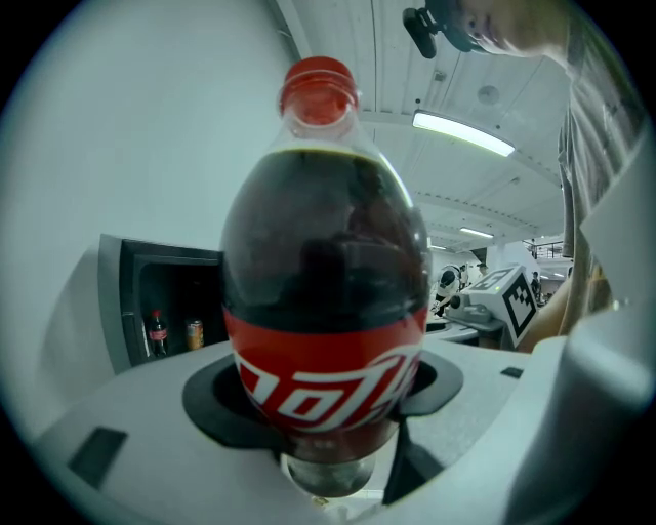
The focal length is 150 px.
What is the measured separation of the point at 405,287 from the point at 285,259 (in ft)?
0.147

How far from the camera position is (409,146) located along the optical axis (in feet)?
5.706

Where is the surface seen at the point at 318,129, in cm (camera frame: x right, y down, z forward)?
(-0.4, -5.5, 5.3)

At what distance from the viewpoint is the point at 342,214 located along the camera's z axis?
52 millimetres

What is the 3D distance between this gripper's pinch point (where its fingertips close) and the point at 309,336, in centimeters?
6.9

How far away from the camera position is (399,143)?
173.3 cm

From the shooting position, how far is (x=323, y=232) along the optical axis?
5.1 cm

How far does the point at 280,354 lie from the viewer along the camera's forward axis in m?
0.050

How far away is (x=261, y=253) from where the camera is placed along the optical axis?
52mm

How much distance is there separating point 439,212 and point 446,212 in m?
0.184

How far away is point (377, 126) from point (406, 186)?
5.369ft

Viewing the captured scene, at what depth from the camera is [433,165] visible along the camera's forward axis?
1.977 metres

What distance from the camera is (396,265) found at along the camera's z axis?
0.054 meters

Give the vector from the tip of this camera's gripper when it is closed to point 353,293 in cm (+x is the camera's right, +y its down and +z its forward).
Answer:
(0.0, -4.3, -6.0)

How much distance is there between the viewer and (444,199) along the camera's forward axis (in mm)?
2867

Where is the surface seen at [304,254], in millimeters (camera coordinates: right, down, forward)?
(-8, -2, 50)

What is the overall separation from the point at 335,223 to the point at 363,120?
216.7cm

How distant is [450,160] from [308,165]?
291.2cm

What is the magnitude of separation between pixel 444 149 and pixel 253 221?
271.4cm

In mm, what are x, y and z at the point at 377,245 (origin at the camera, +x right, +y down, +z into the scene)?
(18, -6, 54)
